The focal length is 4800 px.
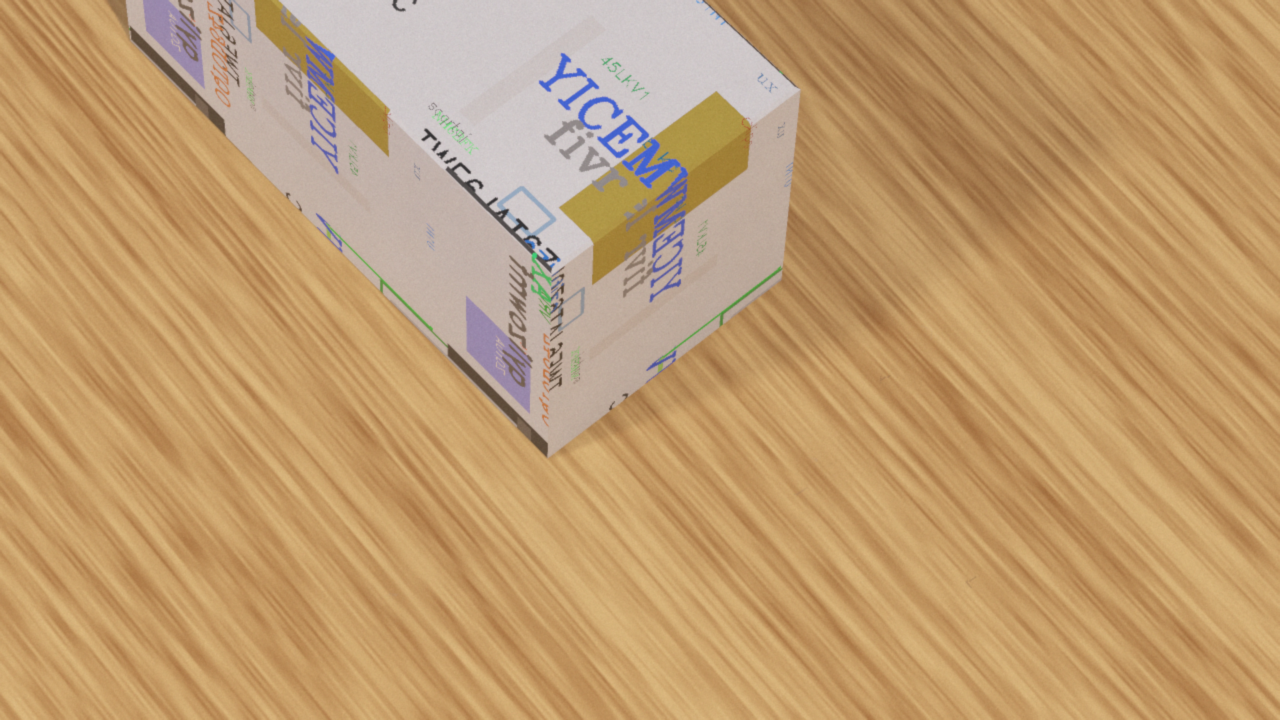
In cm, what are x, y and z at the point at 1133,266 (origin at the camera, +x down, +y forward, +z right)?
(-1.9, 95.8, 9.8)

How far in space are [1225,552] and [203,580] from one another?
7.74 inches

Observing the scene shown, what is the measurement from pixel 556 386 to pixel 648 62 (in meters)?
0.065

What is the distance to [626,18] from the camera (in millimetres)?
900

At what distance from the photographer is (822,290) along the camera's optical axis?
0.953m

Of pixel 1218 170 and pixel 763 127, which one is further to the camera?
pixel 1218 170

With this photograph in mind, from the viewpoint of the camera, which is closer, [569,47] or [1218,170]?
[569,47]

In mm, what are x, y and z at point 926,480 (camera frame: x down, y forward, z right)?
(23, 932, 56)

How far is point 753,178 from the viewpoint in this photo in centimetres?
90.7

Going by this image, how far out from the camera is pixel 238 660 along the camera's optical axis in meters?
0.908

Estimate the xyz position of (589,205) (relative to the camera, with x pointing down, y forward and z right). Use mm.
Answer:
(-28, 879, -9)

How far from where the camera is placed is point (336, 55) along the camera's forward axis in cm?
89.4

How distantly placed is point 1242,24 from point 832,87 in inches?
3.41

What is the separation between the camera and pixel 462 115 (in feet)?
2.912

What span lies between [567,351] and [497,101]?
0.162ft

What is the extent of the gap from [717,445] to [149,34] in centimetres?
14.4

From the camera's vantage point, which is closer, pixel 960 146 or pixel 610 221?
pixel 610 221

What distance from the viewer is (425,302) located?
3.060ft

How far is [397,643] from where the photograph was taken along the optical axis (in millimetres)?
911

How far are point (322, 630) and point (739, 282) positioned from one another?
0.352 ft

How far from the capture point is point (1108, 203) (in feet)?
3.166
